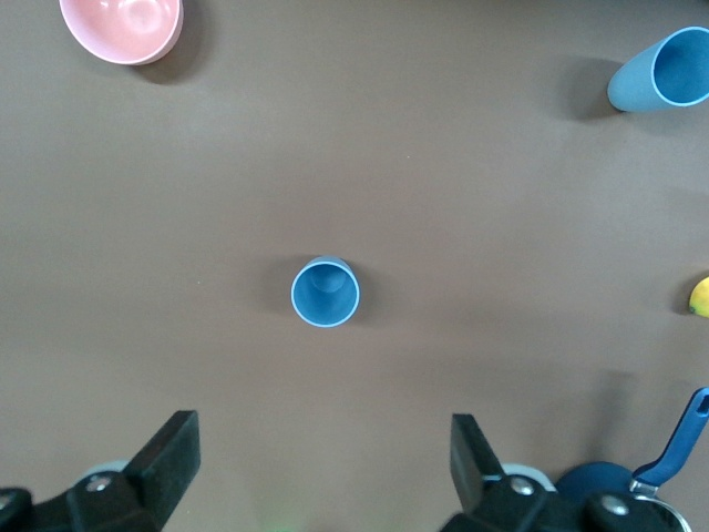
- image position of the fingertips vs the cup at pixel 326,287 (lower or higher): lower
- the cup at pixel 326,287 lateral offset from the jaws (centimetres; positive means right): -3
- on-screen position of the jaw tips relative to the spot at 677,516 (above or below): above
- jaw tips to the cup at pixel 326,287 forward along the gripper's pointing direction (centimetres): 44
